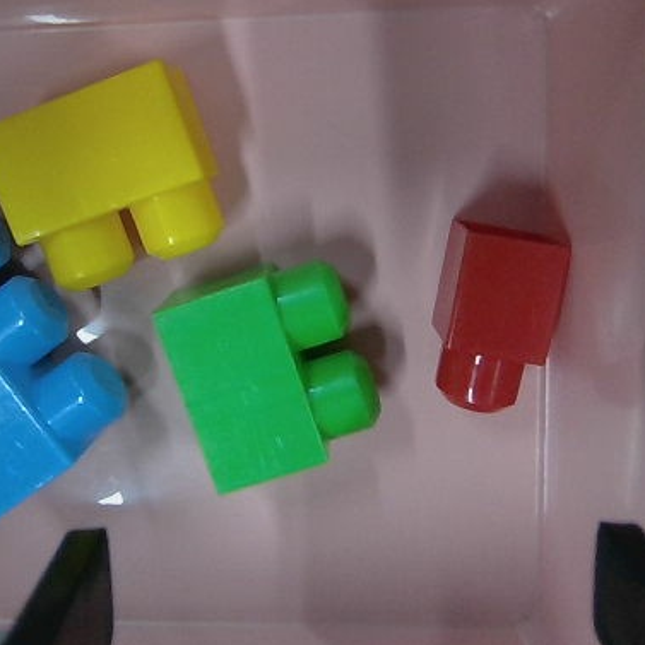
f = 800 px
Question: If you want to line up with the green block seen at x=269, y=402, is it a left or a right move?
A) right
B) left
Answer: B

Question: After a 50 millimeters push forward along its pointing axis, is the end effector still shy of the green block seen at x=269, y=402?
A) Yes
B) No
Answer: A

